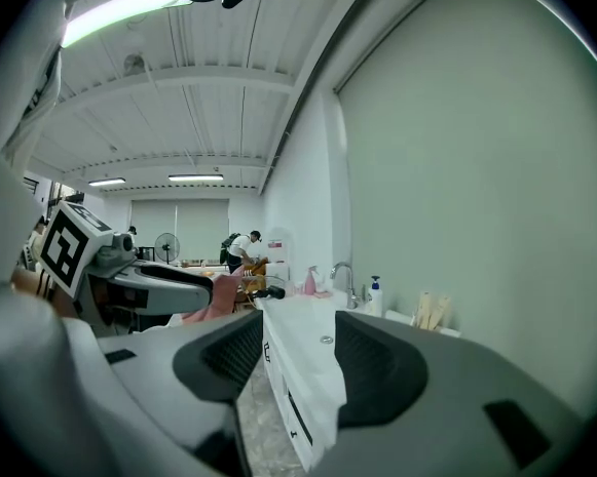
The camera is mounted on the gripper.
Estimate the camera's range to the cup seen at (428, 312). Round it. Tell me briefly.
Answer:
About 40 centimetres from the camera.
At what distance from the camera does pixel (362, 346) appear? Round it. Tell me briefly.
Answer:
7 centimetres, roughly.
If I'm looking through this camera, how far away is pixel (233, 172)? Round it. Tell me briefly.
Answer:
365 centimetres.
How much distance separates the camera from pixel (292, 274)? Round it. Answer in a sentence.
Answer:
The depth is 197 centimetres.
